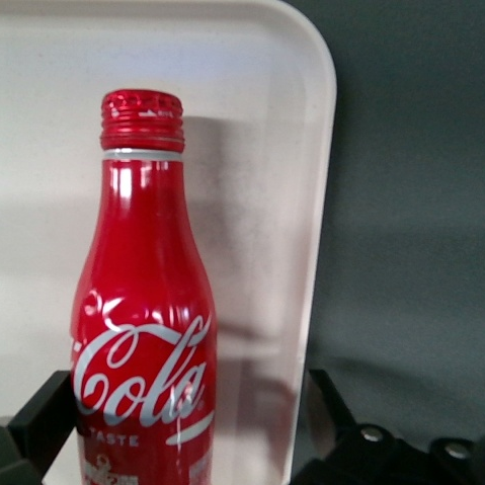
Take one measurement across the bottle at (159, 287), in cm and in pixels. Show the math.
True size ≈ 4.4 cm
Edge pixels: (77, 287), (209, 287)
Size in pixels = 209 - 77 = 132 px
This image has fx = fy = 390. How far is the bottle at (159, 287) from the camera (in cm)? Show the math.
Distance from the camera = focal length * true size / size in pixels = 390 * 4.4 / 132 = 13.0 cm
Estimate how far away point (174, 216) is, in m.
0.13
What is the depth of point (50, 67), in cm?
17.3
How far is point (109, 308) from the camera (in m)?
0.12
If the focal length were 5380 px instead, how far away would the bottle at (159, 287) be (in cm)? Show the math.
Distance from the camera = focal length * true size / size in pixels = 5380 * 4.4 / 132 = 179.3 cm
